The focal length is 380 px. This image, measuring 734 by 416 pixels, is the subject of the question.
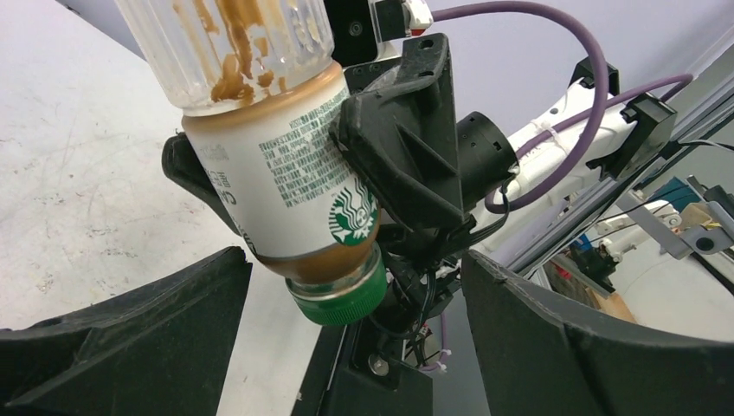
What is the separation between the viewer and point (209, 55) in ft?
0.278

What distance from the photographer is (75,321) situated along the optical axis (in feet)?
0.244

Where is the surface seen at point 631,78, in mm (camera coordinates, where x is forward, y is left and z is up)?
(649, -468, 235)

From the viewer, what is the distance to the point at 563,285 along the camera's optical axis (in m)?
1.292

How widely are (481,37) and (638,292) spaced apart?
2409mm

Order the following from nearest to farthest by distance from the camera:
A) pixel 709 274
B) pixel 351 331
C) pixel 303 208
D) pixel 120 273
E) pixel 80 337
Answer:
pixel 80 337 → pixel 303 208 → pixel 120 273 → pixel 351 331 → pixel 709 274

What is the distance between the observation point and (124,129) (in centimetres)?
51.3

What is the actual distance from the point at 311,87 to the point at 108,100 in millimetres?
581

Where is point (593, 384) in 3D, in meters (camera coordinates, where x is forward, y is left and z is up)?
(0.061, -0.038, -0.028)

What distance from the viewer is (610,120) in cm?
32.1

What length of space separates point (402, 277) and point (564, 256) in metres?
1.053

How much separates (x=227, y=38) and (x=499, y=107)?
0.661m

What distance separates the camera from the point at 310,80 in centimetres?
9.8

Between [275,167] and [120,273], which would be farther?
[120,273]

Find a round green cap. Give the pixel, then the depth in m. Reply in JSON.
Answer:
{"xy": [338, 299], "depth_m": 0.134}

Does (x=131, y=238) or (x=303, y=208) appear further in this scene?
(x=131, y=238)

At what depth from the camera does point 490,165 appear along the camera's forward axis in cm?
25.1

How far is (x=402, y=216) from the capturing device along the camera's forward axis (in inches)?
5.52
